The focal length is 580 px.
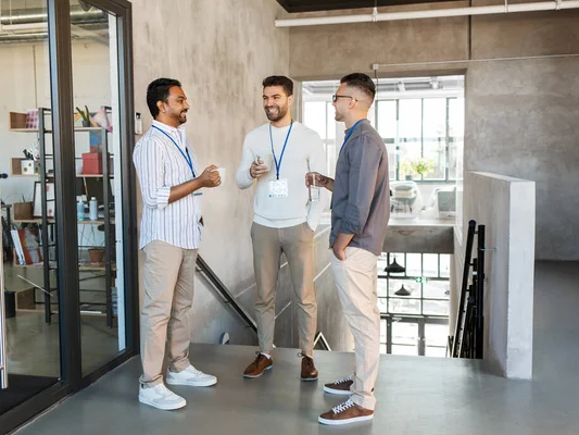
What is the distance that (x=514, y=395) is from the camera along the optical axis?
10.4 ft

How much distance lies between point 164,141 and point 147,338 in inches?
39.6

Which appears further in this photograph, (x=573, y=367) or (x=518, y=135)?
(x=518, y=135)

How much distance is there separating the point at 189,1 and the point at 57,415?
3497 mm

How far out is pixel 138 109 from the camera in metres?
4.00

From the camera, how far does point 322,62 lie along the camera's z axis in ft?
27.9

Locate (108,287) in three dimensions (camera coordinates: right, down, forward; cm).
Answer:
(-117, 45, 378)

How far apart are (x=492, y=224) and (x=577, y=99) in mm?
4642

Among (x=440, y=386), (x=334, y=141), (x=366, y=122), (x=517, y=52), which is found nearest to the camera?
(x=366, y=122)

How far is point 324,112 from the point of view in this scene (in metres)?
16.3

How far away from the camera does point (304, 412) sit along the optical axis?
2.95 meters

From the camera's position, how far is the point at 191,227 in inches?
122

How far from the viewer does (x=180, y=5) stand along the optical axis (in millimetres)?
4788

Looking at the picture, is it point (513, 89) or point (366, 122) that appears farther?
point (513, 89)

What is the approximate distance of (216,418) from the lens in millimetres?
2893

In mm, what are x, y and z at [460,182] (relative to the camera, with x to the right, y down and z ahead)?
(2677, -554, 9107)

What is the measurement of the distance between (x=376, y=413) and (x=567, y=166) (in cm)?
608

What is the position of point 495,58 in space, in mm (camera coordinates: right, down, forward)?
(2806, -2164, 7882)

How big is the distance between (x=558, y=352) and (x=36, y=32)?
377cm

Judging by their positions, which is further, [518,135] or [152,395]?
[518,135]

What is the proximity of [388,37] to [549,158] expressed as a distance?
2771 mm

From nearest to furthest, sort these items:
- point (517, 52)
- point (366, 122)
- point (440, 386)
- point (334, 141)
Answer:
1. point (366, 122)
2. point (440, 386)
3. point (517, 52)
4. point (334, 141)

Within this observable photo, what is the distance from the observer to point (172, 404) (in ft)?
9.79
